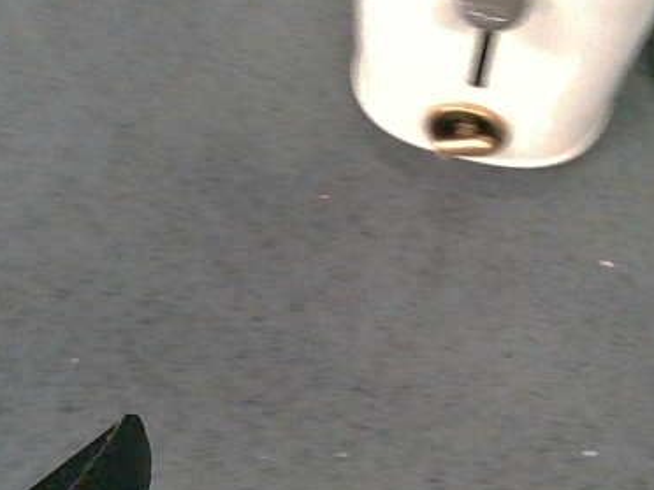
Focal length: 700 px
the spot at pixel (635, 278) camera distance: 34.7 centimeters
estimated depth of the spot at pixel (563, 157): 35.5 centimeters
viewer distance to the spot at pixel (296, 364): 33.6 centimeters
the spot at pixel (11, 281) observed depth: 36.2 centimeters
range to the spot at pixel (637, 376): 32.6 centimeters
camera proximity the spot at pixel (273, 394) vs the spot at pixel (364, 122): the spot at pixel (273, 394)
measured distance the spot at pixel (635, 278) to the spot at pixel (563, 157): 7.1 centimeters
